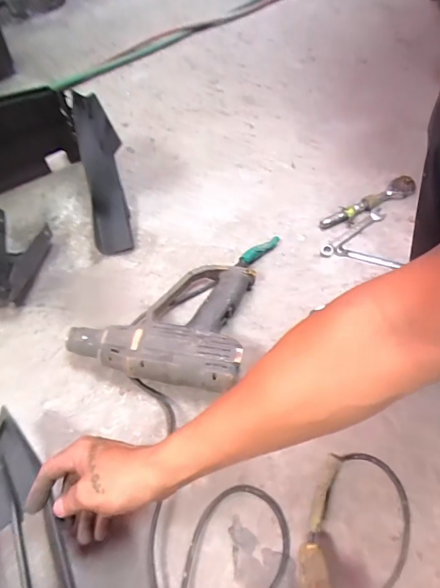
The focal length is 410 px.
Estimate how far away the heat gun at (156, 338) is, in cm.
60.6
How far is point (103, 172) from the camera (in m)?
0.617
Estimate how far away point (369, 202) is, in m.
0.709
